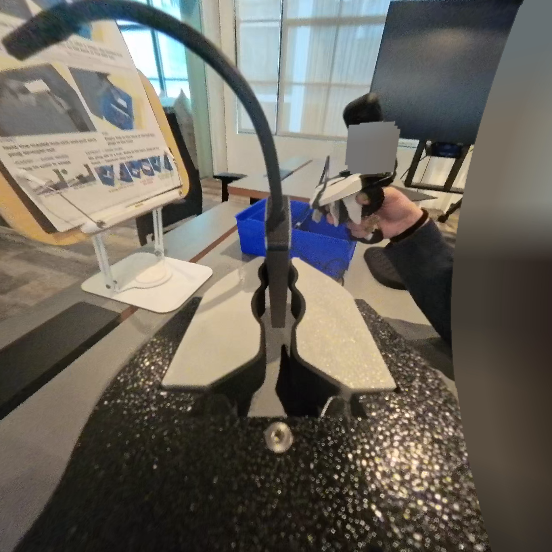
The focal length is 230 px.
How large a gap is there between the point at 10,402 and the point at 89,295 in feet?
0.684

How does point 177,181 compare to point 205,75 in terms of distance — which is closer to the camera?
point 177,181

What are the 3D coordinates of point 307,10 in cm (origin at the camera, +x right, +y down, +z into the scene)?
(41.9, -353.5, 308.3)

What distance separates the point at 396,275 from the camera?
548 millimetres

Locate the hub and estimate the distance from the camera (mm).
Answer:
[277,268], 105 mm

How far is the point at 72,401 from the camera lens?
0.290 metres

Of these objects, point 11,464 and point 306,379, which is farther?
point 11,464

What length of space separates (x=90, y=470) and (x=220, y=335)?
0.136 ft

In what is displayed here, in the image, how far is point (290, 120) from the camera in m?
3.782

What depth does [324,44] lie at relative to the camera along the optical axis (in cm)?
320.4

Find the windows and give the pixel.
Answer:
(298,74)

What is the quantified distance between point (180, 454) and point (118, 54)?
0.594m

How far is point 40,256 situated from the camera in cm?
184.0

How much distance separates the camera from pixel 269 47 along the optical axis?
11.127 feet

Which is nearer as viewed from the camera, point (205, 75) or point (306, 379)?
point (306, 379)

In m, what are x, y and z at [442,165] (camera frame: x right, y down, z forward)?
(2.352, -1.562, 3.264)

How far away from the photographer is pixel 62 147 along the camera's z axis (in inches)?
12.24

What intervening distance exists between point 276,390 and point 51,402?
281mm

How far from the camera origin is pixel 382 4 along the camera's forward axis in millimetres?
2859

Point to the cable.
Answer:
(239, 74)
